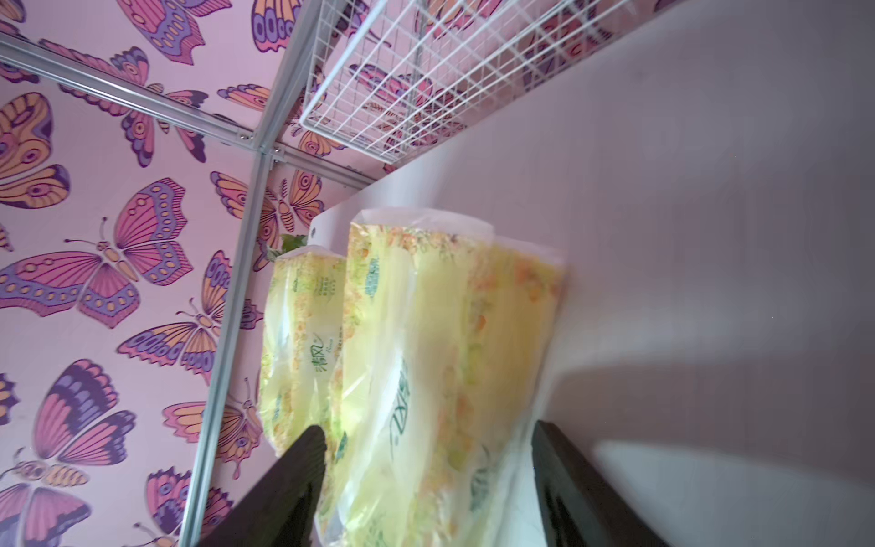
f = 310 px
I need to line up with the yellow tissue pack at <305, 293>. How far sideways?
0.084 meters to the left.
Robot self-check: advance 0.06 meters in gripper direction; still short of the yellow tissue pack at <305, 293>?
Yes.
